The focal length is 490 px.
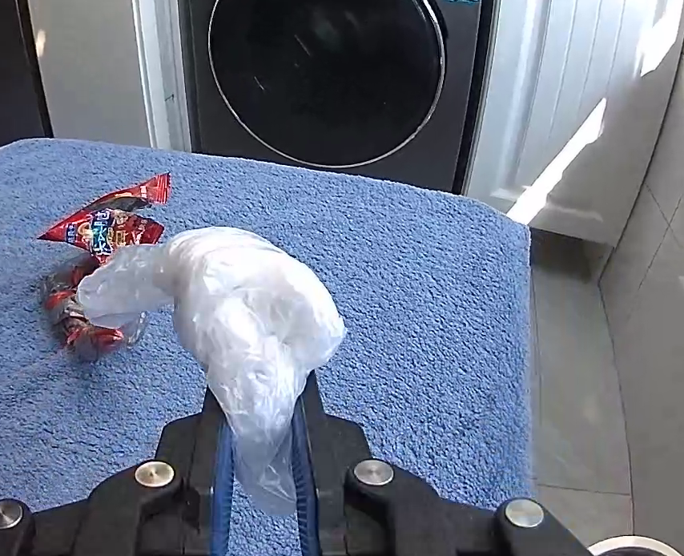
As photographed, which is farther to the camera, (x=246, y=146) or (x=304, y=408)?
(x=246, y=146)

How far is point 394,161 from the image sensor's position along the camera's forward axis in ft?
3.326

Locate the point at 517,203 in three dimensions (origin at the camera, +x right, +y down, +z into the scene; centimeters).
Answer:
(40.5, -16.4, 106.7)

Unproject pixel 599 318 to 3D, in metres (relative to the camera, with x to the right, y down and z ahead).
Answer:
(0.618, 0.100, 1.059)

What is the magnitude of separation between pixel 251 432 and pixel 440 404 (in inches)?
8.25

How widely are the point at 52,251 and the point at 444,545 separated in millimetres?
399

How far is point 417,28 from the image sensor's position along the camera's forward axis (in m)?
0.823

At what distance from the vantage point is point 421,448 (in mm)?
265

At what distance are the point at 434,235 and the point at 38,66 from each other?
3.816 ft

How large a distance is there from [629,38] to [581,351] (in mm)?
650

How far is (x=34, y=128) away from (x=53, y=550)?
144.1 centimetres

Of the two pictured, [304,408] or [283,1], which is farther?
[283,1]

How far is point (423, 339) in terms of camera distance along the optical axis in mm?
325

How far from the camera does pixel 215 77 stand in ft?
3.191

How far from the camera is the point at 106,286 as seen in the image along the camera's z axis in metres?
0.137

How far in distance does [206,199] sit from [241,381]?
14.11 inches

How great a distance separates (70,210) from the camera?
407 mm

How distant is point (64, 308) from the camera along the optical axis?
28.7 centimetres

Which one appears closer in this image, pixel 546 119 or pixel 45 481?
pixel 45 481

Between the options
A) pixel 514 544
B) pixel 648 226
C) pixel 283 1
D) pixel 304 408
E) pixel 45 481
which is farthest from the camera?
pixel 648 226

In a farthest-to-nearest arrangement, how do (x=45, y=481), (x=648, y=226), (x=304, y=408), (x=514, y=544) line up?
1. (x=648, y=226)
2. (x=45, y=481)
3. (x=304, y=408)
4. (x=514, y=544)

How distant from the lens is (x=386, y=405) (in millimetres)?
285

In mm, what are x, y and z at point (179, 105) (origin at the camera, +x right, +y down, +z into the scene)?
(-379, -414, 1083)
